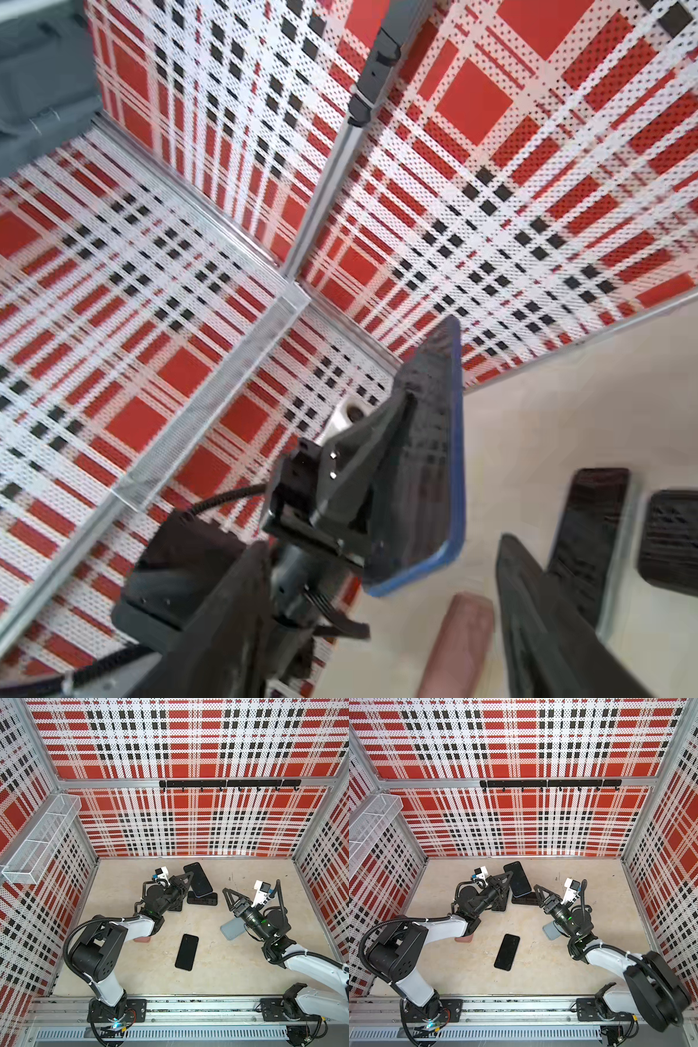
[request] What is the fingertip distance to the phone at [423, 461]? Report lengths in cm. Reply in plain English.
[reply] I'd put it at 10.1 cm.
